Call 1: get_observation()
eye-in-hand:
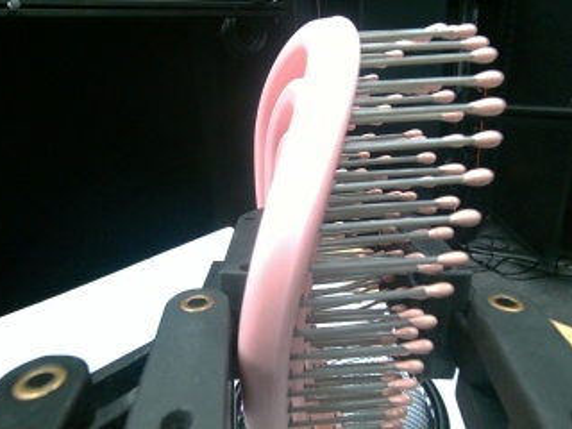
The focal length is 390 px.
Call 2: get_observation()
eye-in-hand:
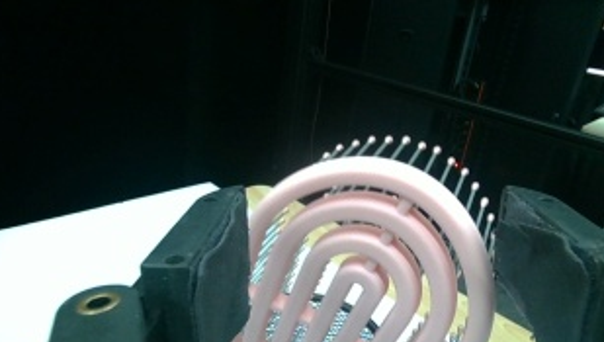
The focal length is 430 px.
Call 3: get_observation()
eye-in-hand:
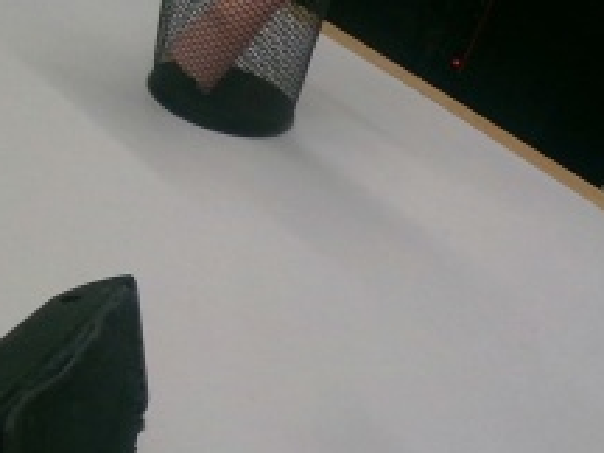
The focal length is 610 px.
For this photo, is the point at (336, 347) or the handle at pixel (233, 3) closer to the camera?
The point at (336, 347) is nearer the lens.
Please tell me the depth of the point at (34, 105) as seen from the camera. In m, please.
Approximately 0.3 m.
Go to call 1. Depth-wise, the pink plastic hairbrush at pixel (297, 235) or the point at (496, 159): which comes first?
The pink plastic hairbrush at pixel (297, 235), by the look of it.
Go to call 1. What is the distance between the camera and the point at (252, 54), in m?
Roughly 1.2 m from the viewpoint.
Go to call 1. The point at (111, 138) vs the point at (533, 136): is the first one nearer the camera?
Yes
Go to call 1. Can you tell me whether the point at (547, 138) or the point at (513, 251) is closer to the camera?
The point at (547, 138).
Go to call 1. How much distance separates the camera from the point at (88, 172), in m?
1.0 m, roughly.
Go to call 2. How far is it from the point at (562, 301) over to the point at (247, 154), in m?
That's roughly 1.4 m.
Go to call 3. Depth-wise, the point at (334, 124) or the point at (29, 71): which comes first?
I'd say the point at (29, 71).
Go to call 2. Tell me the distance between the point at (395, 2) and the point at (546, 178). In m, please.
Estimated: 0.8 m.
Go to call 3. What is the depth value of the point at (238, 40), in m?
Estimated at 0.3 m.
